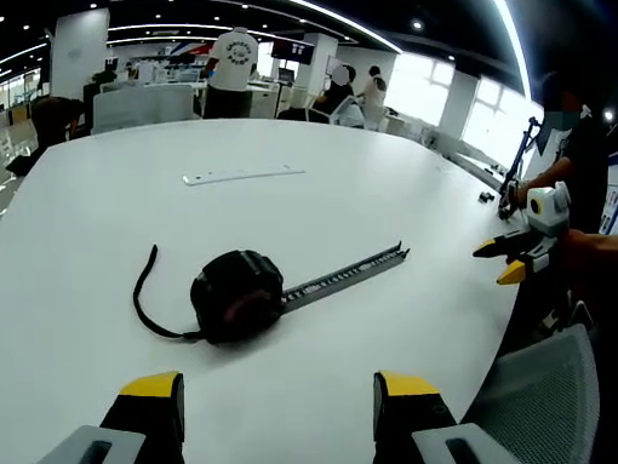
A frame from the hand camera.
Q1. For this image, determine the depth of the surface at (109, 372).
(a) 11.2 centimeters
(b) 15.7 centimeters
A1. b

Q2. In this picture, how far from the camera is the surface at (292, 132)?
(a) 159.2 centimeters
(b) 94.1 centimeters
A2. b

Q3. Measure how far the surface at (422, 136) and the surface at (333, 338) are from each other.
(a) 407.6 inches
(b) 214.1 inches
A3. b

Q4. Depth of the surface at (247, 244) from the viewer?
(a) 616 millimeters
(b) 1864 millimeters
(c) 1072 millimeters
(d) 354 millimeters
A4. d

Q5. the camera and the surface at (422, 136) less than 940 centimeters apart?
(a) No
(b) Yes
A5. b

